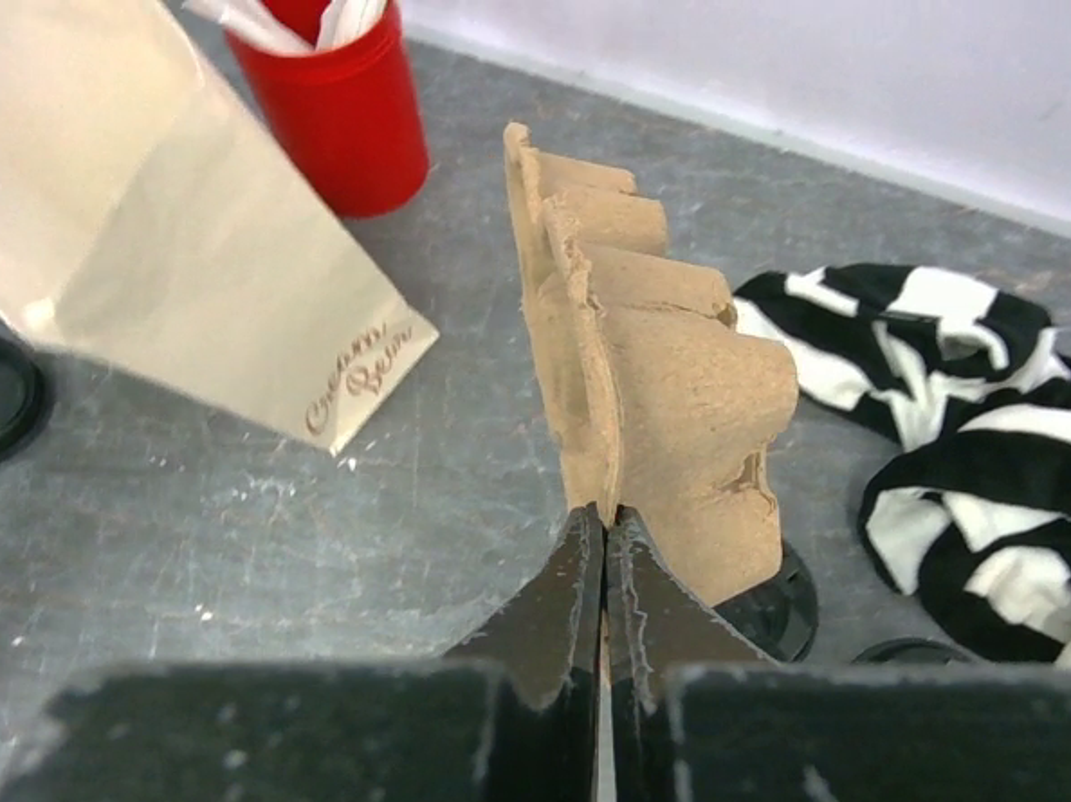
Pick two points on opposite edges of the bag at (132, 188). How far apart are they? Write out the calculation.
Physical size ≈ 11.9 cm
Edges: (3, 320), (231, 88)
Size in the image = √((231 − 3)² + (320 − 88)²) = 325 px
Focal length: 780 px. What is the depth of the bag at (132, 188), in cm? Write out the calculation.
Depth = focal length × physical size ÷ size in the image = 780 × 11.9 ÷ 325 = 28.6 cm
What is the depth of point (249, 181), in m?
0.33
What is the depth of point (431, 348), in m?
0.56
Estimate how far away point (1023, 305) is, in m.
0.53
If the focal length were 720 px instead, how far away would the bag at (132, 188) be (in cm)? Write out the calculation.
Depth = focal length × physical size ÷ size in the image = 720 × 11.9 ÷ 325 = 26.4 cm
